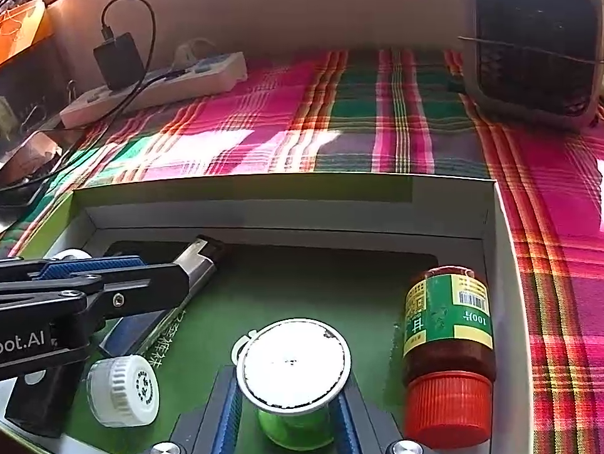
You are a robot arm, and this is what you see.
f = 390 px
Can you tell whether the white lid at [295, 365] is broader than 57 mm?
No.
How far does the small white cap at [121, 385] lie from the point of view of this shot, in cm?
~12.5 cm.
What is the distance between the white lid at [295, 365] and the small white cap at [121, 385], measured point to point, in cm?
~6.3 cm.
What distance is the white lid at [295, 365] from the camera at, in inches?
~4.4 in.
